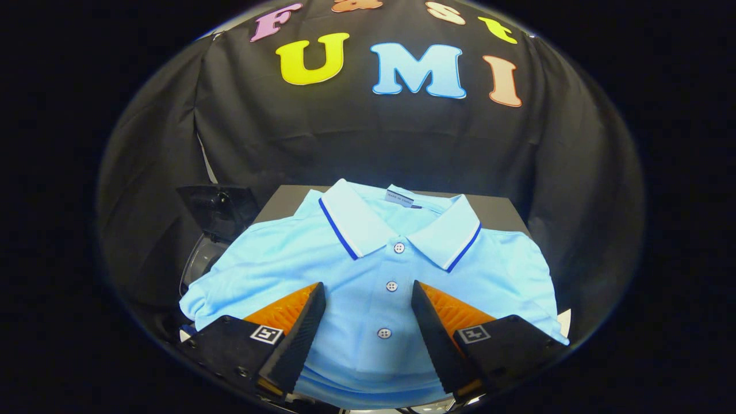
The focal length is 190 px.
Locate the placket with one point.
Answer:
(391, 286)

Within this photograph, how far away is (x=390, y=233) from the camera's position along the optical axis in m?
0.189

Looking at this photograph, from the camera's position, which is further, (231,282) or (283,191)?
(283,191)

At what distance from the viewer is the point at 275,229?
0.199 metres

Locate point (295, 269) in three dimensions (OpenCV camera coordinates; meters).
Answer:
(-0.073, 0.059, 0.160)

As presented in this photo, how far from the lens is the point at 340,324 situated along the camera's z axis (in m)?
0.120

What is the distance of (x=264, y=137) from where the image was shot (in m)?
0.680

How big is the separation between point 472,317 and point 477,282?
0.070m

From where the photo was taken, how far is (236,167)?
731mm

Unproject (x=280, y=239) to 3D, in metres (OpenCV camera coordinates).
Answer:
(-0.102, 0.031, 0.188)

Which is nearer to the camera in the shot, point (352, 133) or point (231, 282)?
point (231, 282)

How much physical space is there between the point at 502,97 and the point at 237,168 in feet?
4.113

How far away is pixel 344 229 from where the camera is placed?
19.3 centimetres

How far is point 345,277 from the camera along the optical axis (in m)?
0.157

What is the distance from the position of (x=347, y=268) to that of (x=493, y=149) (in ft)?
2.606

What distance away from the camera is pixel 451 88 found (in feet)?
1.641

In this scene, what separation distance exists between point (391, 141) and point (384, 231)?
25.46 inches
